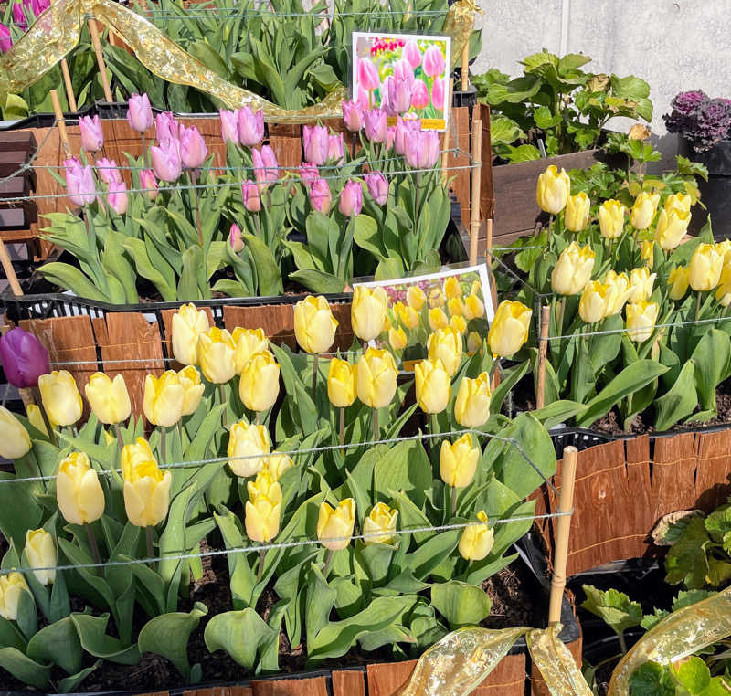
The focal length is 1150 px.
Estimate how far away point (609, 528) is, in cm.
142.2
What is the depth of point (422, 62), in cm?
192.7
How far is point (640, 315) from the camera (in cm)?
144.9
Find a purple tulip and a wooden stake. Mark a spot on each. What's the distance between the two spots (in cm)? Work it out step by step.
Purple tulip: pixel (192, 148), depth ≈ 169.2 cm
Wooden stake: pixel (563, 533), depth ≈ 116.8 cm
Gap across the image ≈ 66.3 cm
Depth gap = 169.2 - 116.8 = 52.4 cm
Straight-line distance = √(gap across the image² + depth gap²) = √(66.3² + 52.4²) = 84.5 cm
